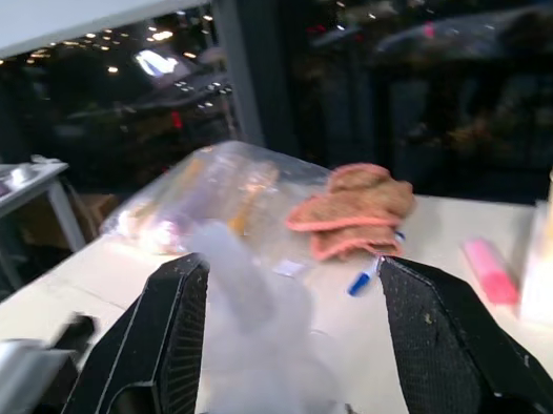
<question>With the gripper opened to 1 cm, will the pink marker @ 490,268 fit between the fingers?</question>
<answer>no</answer>
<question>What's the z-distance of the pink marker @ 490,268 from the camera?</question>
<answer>about 17.5 in</answer>
